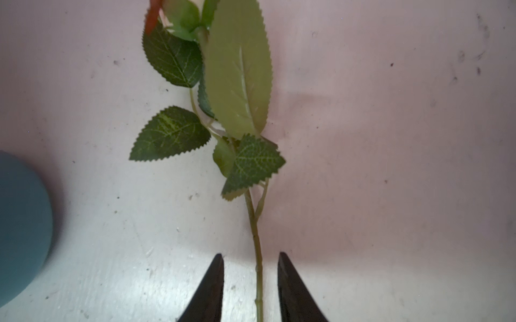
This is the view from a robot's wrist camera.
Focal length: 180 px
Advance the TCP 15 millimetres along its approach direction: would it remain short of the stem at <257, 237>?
yes
